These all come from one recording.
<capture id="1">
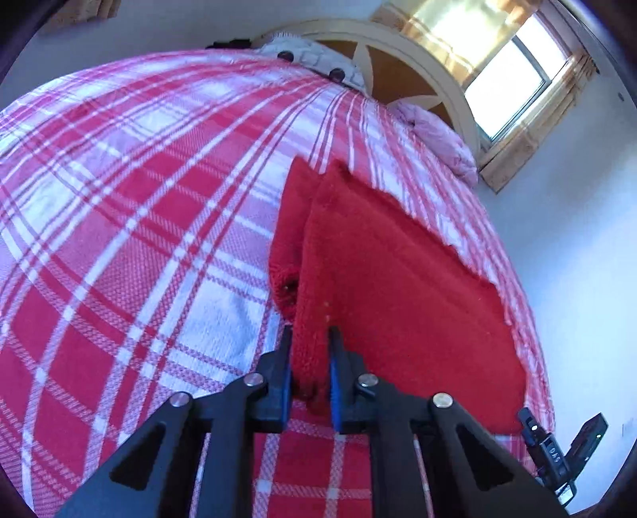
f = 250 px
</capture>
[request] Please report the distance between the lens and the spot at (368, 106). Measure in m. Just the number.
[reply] 0.826
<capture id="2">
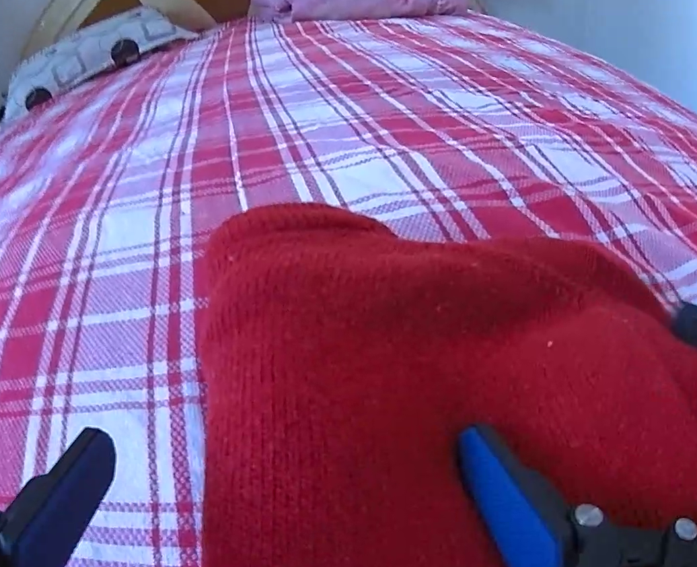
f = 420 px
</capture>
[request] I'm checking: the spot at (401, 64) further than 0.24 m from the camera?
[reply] yes
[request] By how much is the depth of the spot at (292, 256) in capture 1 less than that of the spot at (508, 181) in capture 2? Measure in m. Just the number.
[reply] 0.095
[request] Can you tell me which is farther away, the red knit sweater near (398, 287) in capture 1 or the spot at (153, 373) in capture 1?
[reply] red knit sweater near (398, 287) in capture 1
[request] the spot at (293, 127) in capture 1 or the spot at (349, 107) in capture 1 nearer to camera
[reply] spot at (293, 127) in capture 1
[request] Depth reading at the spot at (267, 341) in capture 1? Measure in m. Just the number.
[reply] 0.130
